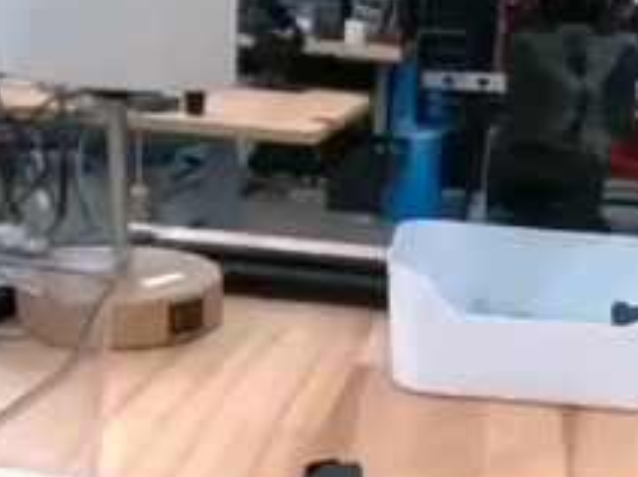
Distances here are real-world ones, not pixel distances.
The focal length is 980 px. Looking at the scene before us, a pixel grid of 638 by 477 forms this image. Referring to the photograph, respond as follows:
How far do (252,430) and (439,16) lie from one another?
178.47 inches

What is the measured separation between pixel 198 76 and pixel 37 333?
0.20 m

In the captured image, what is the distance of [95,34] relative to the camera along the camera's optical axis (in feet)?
2.04

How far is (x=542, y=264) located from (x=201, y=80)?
26.5 centimetres

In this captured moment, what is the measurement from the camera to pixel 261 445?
0.54m

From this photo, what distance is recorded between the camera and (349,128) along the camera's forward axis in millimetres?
2550

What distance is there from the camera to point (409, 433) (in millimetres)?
552

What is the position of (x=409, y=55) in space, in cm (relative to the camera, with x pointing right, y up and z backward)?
(43.1, 82.7, -457.9)

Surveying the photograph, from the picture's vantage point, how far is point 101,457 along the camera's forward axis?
1.699 ft

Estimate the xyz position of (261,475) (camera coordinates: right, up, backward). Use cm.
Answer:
(-2.8, -12.2, -50.1)

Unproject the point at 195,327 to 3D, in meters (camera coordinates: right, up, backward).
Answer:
(-0.083, -0.063, -0.695)

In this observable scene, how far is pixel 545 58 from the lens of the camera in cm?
55.5

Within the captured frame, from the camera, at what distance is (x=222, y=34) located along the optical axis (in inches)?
26.21

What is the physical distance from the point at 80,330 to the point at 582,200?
35.7 centimetres

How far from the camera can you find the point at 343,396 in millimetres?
604

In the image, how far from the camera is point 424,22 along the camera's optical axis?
4.83 metres
